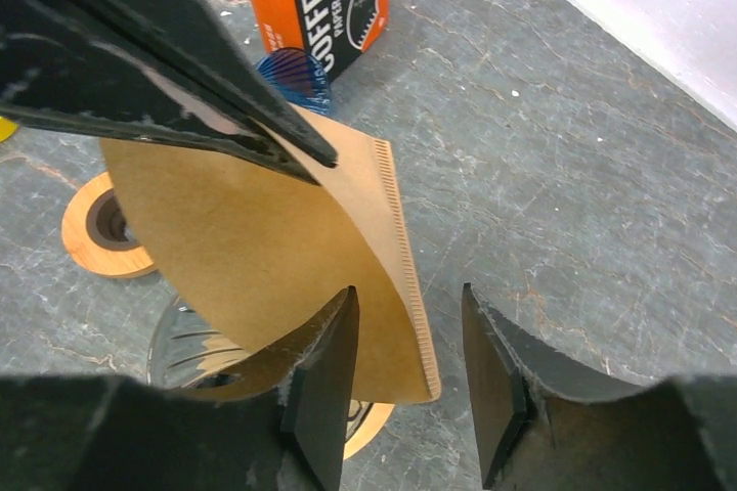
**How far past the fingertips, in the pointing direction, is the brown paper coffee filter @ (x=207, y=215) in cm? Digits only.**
3.2

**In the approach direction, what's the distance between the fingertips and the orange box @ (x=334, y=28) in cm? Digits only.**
32.2

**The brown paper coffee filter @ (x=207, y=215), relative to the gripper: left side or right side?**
left

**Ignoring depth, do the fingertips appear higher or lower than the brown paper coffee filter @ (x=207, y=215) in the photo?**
lower

